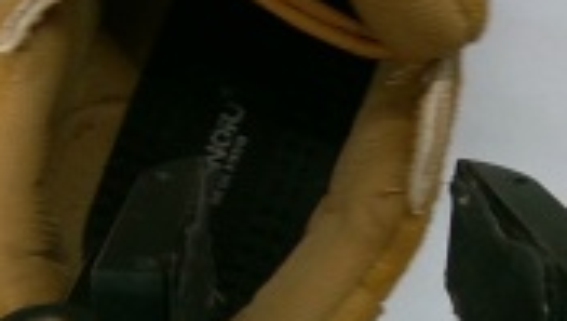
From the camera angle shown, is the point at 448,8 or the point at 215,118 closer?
the point at 448,8

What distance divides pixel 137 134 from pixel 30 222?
3.60 inches

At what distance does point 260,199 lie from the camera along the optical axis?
0.768 ft

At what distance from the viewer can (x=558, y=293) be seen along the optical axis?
0.074 metres

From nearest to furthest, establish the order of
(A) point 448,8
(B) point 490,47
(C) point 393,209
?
(A) point 448,8 → (C) point 393,209 → (B) point 490,47

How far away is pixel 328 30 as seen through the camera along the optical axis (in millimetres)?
170

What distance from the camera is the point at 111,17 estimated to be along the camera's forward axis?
0.221 meters

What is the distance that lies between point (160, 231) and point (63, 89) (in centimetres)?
8.0

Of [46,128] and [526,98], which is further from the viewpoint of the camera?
[526,98]

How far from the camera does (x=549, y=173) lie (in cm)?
28.9

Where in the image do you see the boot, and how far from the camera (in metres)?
(37, 170), 0.145 metres

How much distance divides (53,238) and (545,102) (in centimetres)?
21.0

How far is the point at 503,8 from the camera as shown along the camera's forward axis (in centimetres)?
28.3

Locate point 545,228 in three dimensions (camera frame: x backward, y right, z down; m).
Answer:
(-0.083, 0.031, 0.008)

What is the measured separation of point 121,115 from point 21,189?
9.2 cm

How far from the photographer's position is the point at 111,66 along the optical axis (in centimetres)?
22.2

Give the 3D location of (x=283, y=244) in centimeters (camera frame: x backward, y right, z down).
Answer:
(-23.4, 0.0, 2.8)

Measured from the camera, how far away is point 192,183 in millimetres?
94
